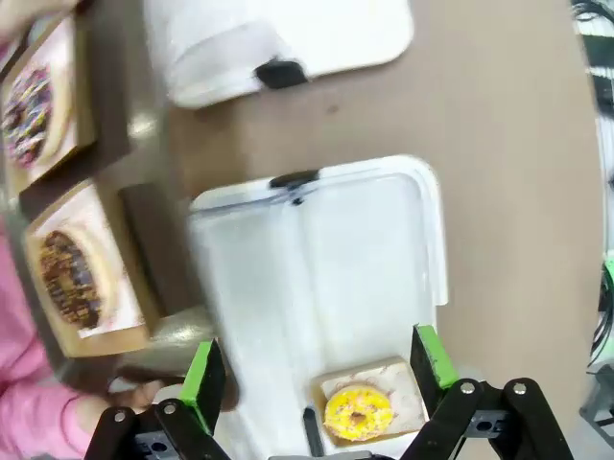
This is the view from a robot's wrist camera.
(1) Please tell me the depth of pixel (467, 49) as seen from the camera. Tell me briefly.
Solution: Its depth is about 0.340 metres.
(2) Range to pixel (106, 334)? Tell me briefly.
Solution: 0.234 metres from the camera.
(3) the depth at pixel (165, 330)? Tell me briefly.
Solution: Roughly 0.236 metres from the viewpoint.
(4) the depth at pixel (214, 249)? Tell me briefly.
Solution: 0.448 metres, roughly.
